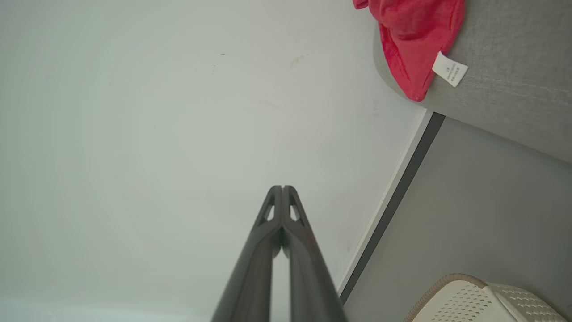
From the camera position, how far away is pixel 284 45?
1.558ft

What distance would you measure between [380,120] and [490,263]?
0.40 metres

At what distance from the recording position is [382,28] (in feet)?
0.94

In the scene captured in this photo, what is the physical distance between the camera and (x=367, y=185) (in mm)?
668

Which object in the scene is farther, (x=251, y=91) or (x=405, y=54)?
(x=251, y=91)

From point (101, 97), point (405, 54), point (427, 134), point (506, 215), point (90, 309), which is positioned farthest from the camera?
point (90, 309)

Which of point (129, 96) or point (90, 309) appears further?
point (90, 309)

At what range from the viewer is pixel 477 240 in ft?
1.50

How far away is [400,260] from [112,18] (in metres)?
0.97

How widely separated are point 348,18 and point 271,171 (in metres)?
0.41

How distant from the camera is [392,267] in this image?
0.70 meters

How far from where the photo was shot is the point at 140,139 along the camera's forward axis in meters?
0.55

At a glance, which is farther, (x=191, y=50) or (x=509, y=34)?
(x=191, y=50)

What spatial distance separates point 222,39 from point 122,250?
2.393 ft

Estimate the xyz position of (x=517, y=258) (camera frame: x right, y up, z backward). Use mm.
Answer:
(442, -152, -377)

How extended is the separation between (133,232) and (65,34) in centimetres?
54.6

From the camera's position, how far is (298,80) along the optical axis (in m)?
0.51

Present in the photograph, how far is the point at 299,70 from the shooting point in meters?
0.50

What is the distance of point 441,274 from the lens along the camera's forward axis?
0.53 metres

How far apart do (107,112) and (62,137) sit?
5.78 inches

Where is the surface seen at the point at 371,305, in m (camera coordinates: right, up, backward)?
(0.320, -0.470, -0.776)

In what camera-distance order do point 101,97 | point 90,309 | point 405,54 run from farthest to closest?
point 90,309, point 101,97, point 405,54

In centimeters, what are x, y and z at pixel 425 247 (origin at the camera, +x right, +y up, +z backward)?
(39.7, -19.5, -59.0)
